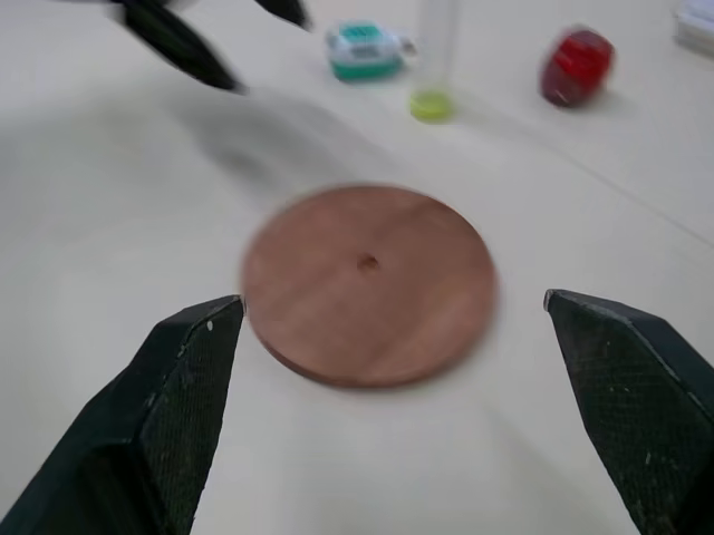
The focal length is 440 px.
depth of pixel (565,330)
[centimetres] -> The distance from the camera to pixel (565,330) is 9.4 cm.
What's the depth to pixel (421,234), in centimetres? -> The depth of pixel (421,234) is 25.9 cm.
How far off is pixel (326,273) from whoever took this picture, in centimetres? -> In this image, the depth of pixel (326,273) is roughly 24.1 cm.
